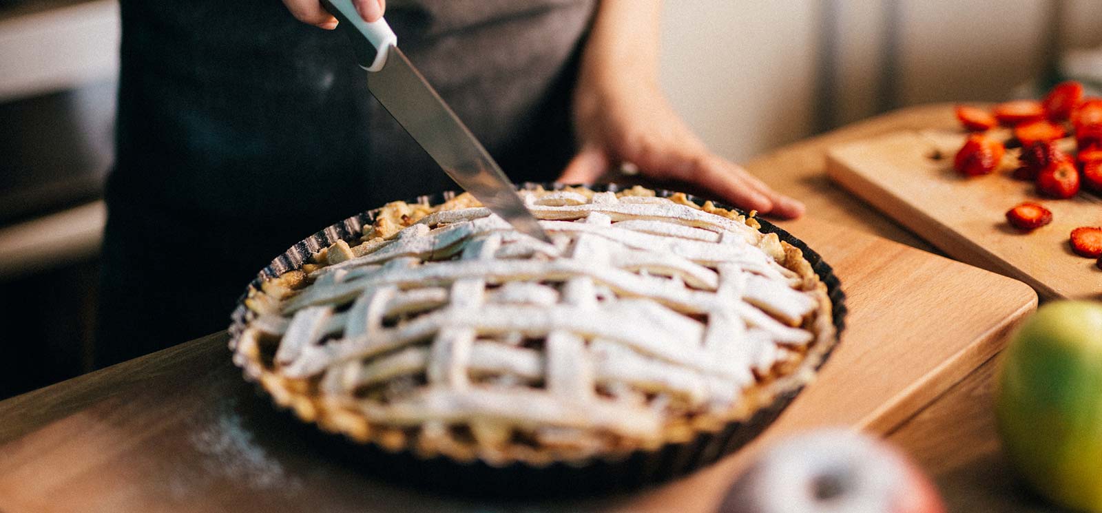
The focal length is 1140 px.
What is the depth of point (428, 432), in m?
0.481
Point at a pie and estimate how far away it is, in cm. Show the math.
Location: (540, 328)
Edges: (231, 346), (831, 315)
Size in pixels = √((831 − 231)² + (346 − 315)²) = 601 px
Actual size ≈ 27.5 cm
Distance from the camera = focal length × actual size / size in pixels = 1140 × 27.5 / 601 = 52.2 cm
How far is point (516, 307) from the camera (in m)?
0.516
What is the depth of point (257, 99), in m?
0.744
